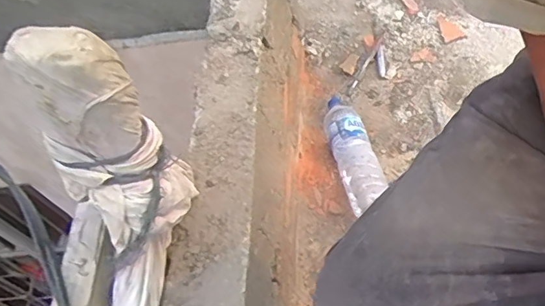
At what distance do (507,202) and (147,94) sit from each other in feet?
3.739

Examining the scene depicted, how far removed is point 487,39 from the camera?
1231 millimetres

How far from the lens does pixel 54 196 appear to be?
5.886 ft

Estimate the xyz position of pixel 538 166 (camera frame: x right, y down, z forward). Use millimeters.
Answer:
(195, 9, 332)

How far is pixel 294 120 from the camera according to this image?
107.1 centimetres

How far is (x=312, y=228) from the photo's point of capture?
1.022 m

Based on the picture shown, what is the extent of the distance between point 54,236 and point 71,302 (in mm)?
1515

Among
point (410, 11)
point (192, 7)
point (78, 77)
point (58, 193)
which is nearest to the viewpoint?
point (78, 77)

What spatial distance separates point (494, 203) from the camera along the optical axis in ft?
1.109

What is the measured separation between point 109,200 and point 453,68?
918mm

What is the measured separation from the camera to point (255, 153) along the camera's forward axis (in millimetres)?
751

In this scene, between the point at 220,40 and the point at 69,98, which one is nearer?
the point at 69,98

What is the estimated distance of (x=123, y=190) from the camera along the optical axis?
560 mm

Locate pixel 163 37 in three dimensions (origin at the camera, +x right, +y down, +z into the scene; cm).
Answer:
(-22.7, -25.7, 122.3)

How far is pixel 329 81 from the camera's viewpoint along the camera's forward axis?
1259mm

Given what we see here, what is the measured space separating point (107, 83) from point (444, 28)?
1038 mm

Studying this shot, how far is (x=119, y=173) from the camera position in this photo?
555 mm

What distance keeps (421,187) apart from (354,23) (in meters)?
1.073

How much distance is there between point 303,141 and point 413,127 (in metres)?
0.261

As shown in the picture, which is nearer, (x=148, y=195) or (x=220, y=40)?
(x=148, y=195)

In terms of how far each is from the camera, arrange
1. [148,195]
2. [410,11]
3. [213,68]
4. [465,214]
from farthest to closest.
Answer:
[410,11] > [213,68] > [148,195] > [465,214]

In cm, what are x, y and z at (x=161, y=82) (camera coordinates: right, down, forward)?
(-25.6, -17.3, 134.8)

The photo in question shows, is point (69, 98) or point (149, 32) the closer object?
point (69, 98)
